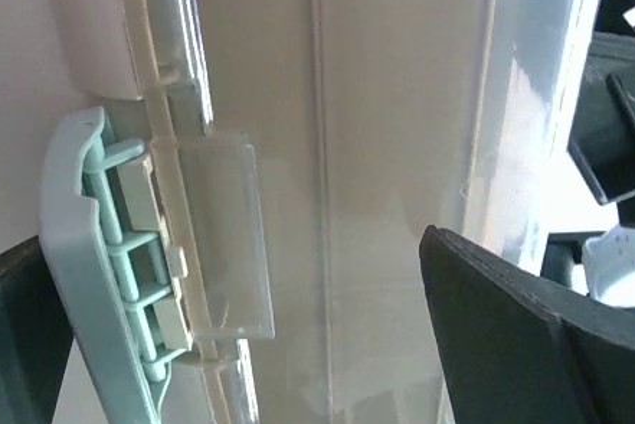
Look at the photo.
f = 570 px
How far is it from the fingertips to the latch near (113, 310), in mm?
approx 50 mm
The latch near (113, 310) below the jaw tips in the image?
yes
